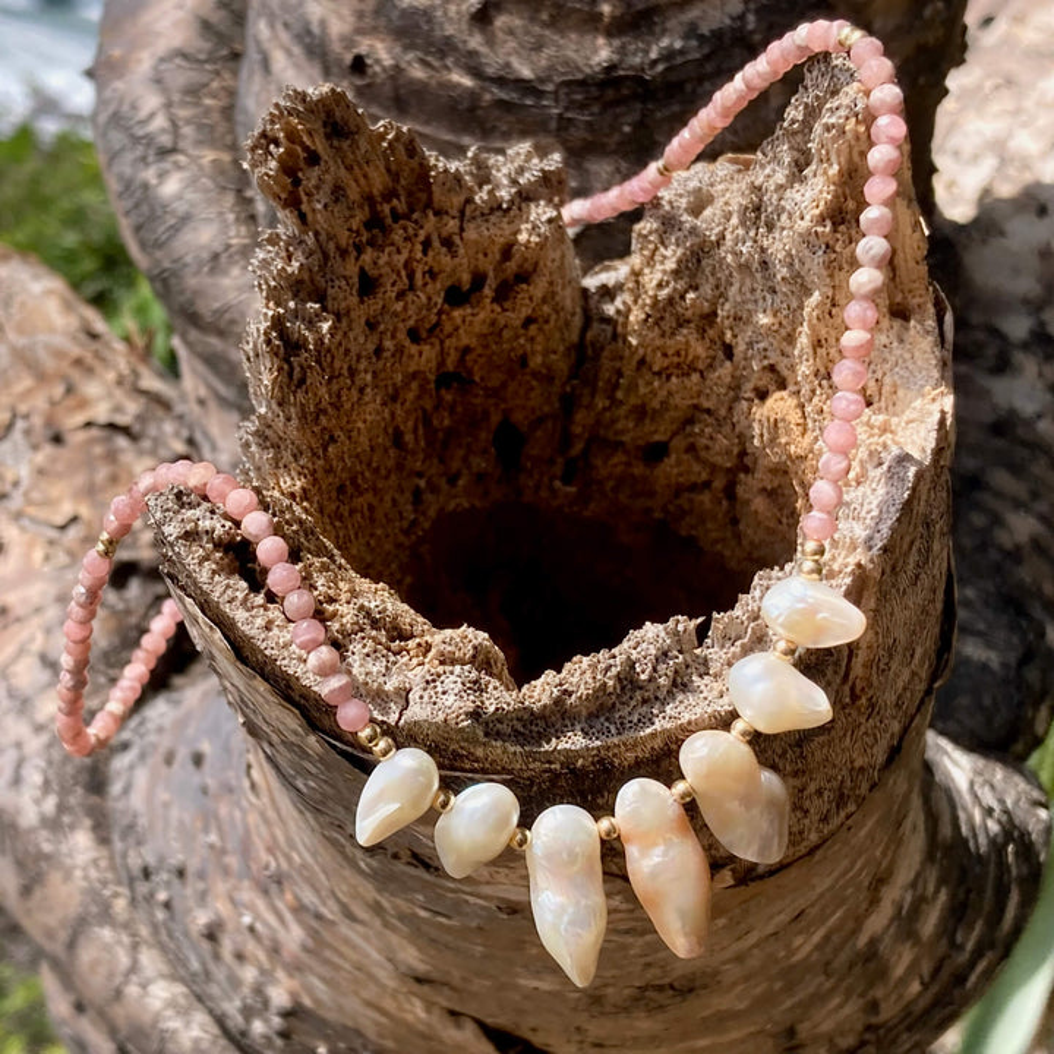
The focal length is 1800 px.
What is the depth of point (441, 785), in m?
0.219
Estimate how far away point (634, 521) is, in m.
0.307
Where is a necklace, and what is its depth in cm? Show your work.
Location: (751, 679)
Endpoints: (378, 841), (905, 131)
Size in the image = sqrt((905 - 378)**2 + (841 - 131)**2) = 884 px
True size ~ 10.7 cm
Depth = focal length * true size / size in the image = 1800 * 10.7 / 884 = 21.8 cm
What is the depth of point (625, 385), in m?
0.288
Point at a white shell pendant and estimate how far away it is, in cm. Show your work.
Location: (568, 889)
Endpoints: (559, 805), (580, 987)
Size in the image = sqrt((580 - 559)**2 + (987 - 805)**2) = 183 px
True size ~ 2.2 cm
Depth = focal length * true size / size in the image = 1800 * 2.2 / 183 = 21.6 cm
